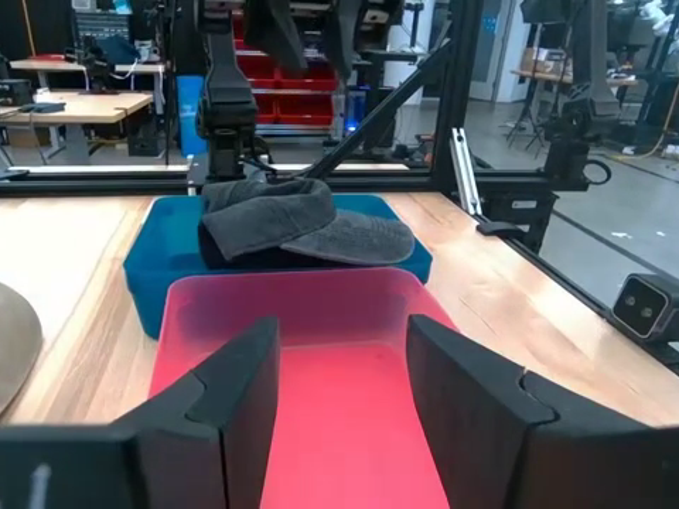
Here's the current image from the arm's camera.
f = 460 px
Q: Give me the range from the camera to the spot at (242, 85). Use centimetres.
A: Roughly 66.4 centimetres.
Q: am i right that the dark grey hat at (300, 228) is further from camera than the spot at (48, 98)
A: No.
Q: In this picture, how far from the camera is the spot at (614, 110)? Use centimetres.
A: Roughly 77.9 centimetres.
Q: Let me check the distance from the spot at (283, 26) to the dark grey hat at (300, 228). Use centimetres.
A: Roughly 16.4 centimetres.
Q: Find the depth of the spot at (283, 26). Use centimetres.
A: Roughly 36.6 centimetres.
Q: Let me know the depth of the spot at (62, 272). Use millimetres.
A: Roughly 464 millimetres.
